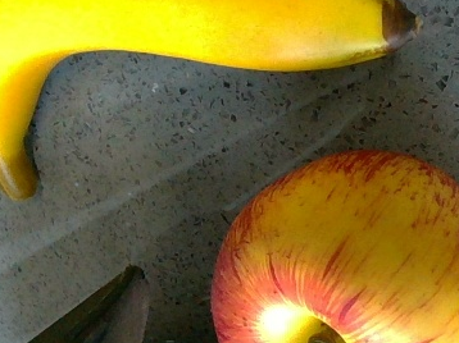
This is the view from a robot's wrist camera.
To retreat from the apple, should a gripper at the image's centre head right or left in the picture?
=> Left
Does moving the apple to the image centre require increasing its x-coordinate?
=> No
